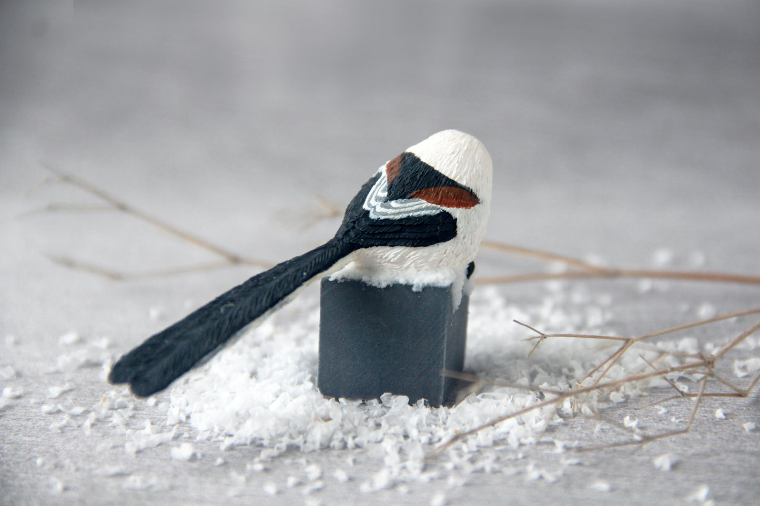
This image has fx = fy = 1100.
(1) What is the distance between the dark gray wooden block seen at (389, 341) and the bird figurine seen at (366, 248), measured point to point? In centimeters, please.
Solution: 2.0
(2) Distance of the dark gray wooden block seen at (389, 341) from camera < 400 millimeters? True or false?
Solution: True
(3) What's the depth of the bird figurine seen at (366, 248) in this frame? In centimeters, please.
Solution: 22.8
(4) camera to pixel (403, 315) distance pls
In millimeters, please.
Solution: 228
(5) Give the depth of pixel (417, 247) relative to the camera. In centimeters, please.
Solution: 22.6
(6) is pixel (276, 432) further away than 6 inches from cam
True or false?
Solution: True
